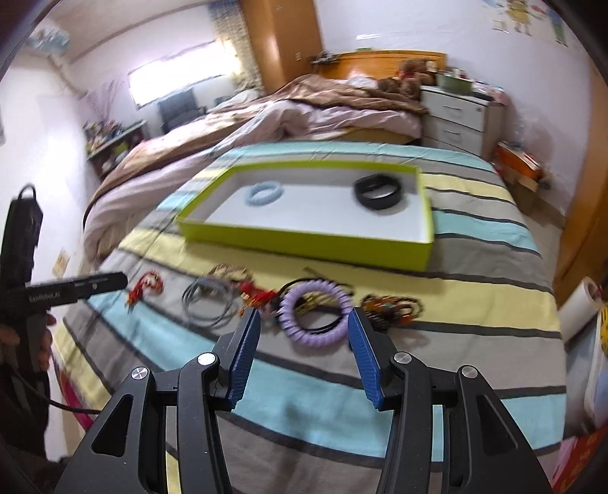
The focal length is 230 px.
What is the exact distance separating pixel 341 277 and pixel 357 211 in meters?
0.095

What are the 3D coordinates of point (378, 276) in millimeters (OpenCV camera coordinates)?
(65, 18, 191)

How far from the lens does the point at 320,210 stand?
0.878 feet

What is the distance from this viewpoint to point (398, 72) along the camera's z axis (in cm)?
117.3

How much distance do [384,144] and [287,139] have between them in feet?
1.863

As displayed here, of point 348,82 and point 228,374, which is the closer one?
point 228,374

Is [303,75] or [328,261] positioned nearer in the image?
[328,261]

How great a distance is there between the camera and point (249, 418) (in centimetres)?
12.2

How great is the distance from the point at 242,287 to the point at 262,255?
55 mm

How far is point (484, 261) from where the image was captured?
0.175 m

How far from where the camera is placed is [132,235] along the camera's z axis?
0.311m

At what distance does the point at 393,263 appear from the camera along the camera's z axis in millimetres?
186

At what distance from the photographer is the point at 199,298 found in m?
0.205

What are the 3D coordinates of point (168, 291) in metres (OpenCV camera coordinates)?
(-0.141, 0.038, 0.217)

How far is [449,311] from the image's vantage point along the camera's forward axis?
153 millimetres

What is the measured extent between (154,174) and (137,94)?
2.431 m

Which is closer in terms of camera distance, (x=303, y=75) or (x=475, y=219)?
(x=475, y=219)

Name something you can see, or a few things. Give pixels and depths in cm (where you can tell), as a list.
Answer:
- black band [378, 192]
- lime-green box [304, 243]: 20.4 cm
